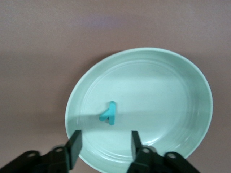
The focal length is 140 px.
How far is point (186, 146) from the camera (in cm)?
21.6
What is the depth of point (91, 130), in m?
0.206
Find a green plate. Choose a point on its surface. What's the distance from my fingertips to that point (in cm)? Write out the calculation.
Where the fingertips would meet: at (107, 137), depth ≈ 16.4 cm
Green plate: at (173, 83), depth ≈ 19.3 cm
Ahead = object depth − fingertip depth = 19.3 − 16.4 = 2.9 cm
Right of the fingertips ≈ 9.0 cm
Down from the fingertips ≈ -6.5 cm
Straight-line distance = √(ahead² + right² + down²) = √(2.9² + 9.0² + (-6.5)²) = 11.5 cm
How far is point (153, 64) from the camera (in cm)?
17.8
